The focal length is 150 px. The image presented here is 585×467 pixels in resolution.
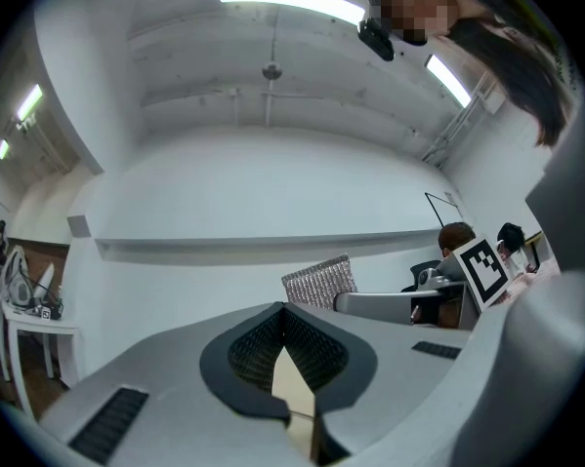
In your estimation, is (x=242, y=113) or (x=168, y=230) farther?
(x=242, y=113)

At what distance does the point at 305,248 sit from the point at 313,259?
11.0cm

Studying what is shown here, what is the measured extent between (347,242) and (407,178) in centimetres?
153.4

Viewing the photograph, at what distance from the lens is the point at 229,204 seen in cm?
102.1

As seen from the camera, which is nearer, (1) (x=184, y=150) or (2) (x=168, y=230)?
(2) (x=168, y=230)

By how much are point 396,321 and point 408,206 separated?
74.24 inches

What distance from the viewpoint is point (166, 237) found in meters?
0.82

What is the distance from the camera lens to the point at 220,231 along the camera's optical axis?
91.9 centimetres

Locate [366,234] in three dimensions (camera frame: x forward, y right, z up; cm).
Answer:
(117.0, 62.4, -1.1)

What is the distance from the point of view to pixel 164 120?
3.975 ft

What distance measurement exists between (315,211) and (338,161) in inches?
32.08

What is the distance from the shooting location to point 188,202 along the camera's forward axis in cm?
96.6

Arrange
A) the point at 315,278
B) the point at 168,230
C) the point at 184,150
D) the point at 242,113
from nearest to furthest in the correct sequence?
1. the point at 315,278
2. the point at 168,230
3. the point at 184,150
4. the point at 242,113

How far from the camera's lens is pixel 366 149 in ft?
6.02

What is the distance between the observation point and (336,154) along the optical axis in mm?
1578

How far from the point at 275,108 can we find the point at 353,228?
66.32 inches

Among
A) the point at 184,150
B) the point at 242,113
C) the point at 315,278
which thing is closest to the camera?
the point at 315,278

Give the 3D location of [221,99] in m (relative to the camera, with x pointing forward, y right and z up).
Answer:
(1.231, -0.818, 1.564)

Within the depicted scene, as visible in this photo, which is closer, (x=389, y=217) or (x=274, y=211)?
(x=274, y=211)

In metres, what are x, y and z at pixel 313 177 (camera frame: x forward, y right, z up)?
(1.298, 0.192, 0.513)

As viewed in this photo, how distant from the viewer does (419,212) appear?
145.7 centimetres

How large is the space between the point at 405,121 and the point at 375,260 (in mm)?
2567

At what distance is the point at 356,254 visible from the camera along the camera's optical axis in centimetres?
120.6
